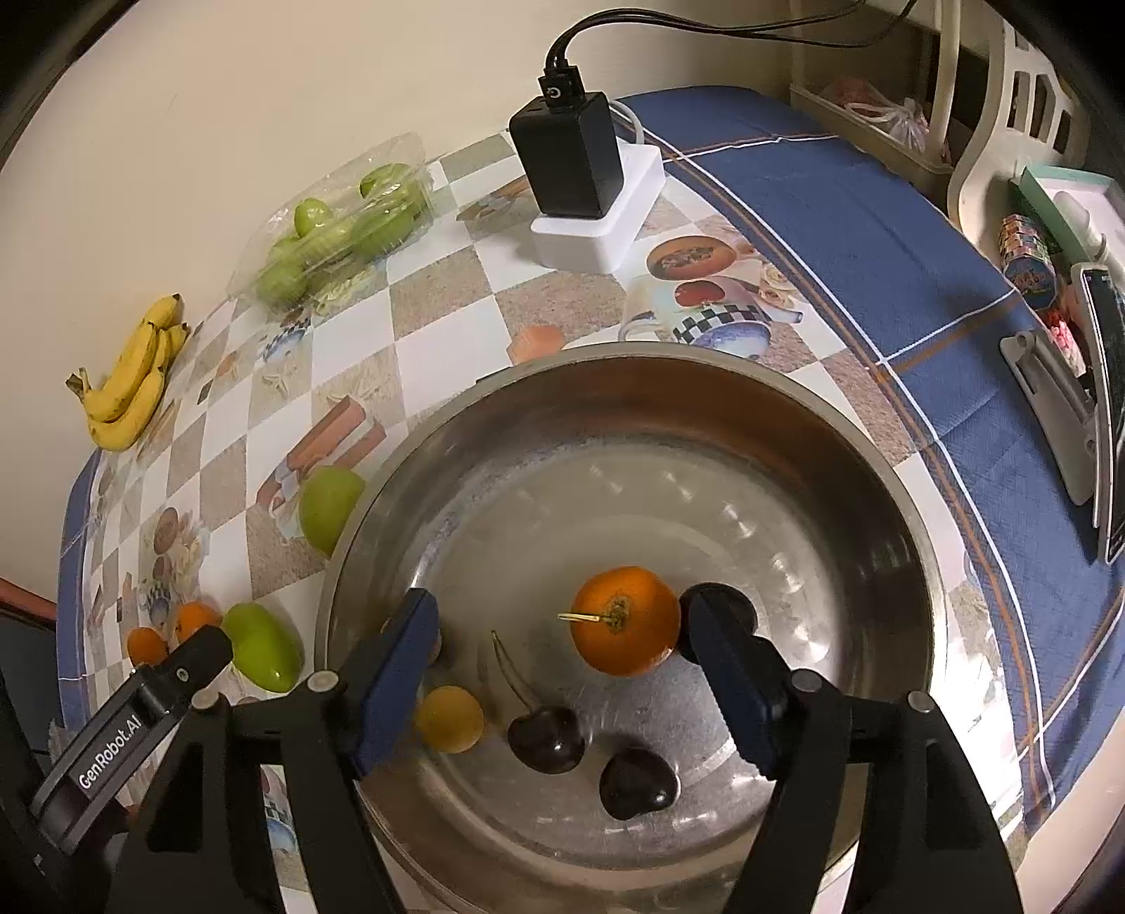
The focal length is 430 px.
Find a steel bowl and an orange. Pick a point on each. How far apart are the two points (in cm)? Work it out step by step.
Steel bowl: pixel (689, 465), depth ≈ 16.8 cm
Orange: pixel (631, 630), depth ≈ 12.3 cm
Offset in the image plane ≈ 6.0 cm
Depth offset = 16.8 − 12.3 = 4.5 cm
Total distance = √(offset in the image plane² + depth offset²) = √(6.0² + 4.5²) = 7.5 cm
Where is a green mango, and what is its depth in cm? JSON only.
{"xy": [267, 655], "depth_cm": 15.5}
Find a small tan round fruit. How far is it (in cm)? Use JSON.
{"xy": [447, 718], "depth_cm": 13.7}
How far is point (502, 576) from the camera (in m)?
0.17
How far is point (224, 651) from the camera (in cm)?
12.7
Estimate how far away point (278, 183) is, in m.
0.29
